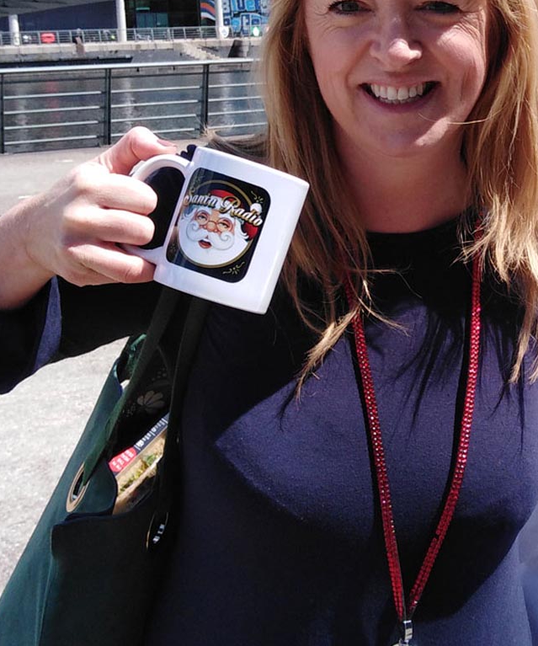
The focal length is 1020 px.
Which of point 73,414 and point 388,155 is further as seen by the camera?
point 73,414

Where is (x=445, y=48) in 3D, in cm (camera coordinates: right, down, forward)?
(24, -37, 135)

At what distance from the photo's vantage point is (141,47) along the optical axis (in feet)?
184

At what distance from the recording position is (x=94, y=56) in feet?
173

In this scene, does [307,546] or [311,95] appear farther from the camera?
[311,95]

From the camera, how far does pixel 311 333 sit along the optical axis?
1.35m

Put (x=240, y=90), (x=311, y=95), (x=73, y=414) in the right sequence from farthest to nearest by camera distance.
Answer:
1. (x=240, y=90)
2. (x=73, y=414)
3. (x=311, y=95)

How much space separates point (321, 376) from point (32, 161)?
443 inches

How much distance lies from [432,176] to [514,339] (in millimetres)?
264

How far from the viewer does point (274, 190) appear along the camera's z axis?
1157 millimetres

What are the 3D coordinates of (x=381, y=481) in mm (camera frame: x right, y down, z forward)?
(139, 195, 1255)

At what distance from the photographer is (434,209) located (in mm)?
1481

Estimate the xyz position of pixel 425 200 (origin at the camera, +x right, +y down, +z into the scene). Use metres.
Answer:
(0.23, -0.18, 1.48)

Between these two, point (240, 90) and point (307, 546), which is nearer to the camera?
point (307, 546)

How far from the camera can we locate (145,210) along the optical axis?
122cm

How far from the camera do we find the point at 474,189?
1.53m

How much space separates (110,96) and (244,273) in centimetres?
1236

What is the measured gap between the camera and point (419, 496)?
127 centimetres

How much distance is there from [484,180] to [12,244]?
2.28ft

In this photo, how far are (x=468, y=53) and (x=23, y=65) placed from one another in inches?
2148

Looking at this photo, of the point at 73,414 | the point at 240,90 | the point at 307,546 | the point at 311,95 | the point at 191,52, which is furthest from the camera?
the point at 191,52

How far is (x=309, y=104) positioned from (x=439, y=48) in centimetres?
23

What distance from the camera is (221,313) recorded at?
1312mm
